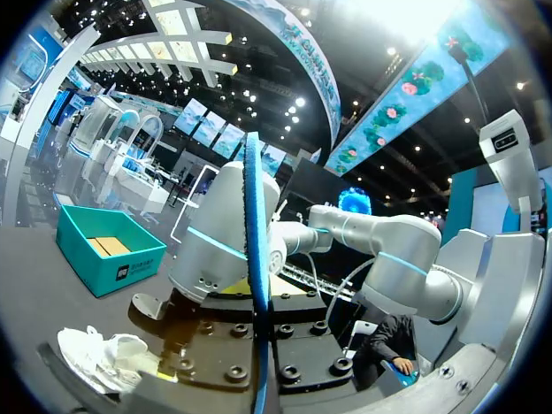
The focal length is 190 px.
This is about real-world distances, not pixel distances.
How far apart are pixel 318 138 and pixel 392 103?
3.15m

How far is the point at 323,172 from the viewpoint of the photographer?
2399mm

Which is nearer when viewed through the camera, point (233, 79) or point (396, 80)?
point (396, 80)

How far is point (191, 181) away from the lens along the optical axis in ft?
19.72

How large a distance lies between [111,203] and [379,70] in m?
6.83

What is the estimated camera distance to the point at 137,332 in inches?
11.72

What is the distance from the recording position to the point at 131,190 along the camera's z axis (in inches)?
157.14

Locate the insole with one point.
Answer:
(254, 261)

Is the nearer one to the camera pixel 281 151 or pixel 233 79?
pixel 233 79

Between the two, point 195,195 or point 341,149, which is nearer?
point 341,149

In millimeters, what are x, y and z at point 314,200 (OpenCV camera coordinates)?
(500, -86, 2405)

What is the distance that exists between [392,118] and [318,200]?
2.79 m

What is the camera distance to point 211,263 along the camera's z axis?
0.20 meters

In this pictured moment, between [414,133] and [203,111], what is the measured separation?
268.22 inches

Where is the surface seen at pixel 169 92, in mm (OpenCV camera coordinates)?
(-4280, -4657, 5625)

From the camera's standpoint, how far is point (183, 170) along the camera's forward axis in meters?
5.80

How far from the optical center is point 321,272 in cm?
237.6

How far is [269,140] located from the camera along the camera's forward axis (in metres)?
6.53
